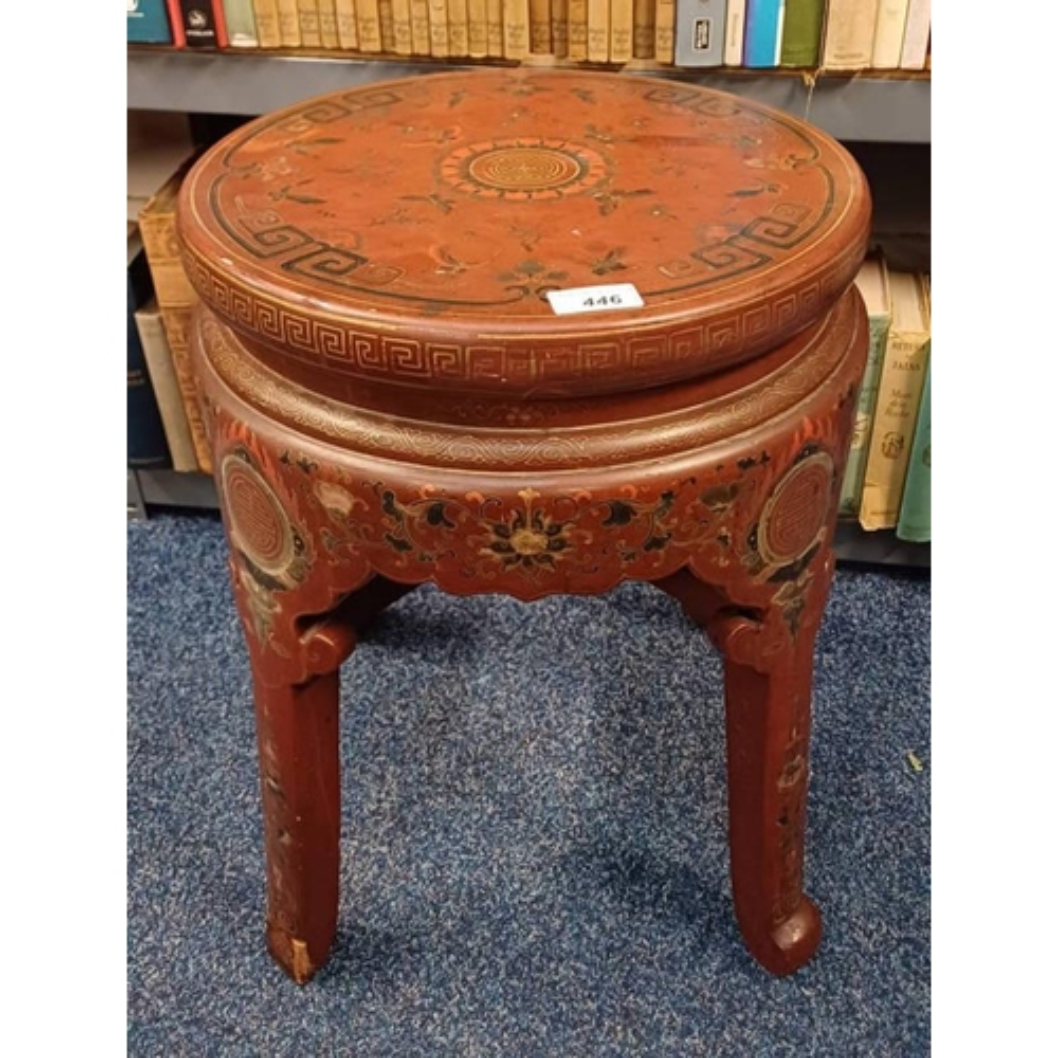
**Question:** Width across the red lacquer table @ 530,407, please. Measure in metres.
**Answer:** 0.34m

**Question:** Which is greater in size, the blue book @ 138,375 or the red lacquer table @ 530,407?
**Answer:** The red lacquer table

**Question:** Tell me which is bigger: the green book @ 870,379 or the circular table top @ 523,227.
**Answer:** The circular table top

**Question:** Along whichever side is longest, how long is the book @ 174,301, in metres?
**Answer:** 0.21m

